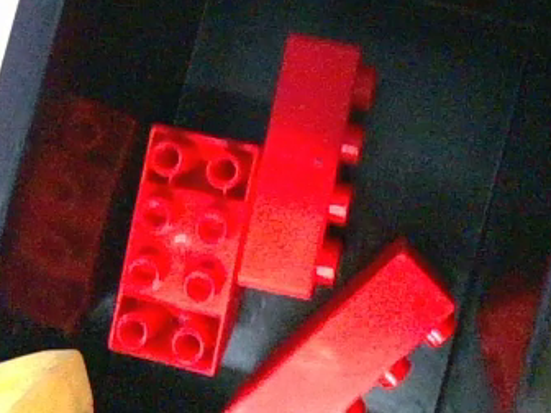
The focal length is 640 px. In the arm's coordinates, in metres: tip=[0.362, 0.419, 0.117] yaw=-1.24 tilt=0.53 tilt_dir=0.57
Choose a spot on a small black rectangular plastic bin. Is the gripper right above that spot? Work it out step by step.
Small black rectangular plastic bin: pixel (33, 59)
Where the gripper would land: (361, 293)
Gap right in the image ≈ -0.058 m
Gap up in the image ≈ 0.052 m
Image right, in the arm's axes = (cos(yaw), sin(yaw)) = (cos(-1.24), sin(-1.24)) = (0.325, -0.946)
Image up, in the arm's axes = (-sin(yaw), cos(yaw)) = (0.946, 0.325)
Move = gap right * image right + gap up * image up = -0.058 * (0.325, -0.946) + 0.052 * (0.946, 0.325) = (0.030, 0.072) m
Target = tip + move = (0.362, 0.419) + (0.030, 0.072) = (0.392, 0.491) m
Length of the move = sqrt(0.030^2 + 0.072^2) = 0.078 m
Lined up (within 0.02 m)? 0.078 >= 0.02, so no
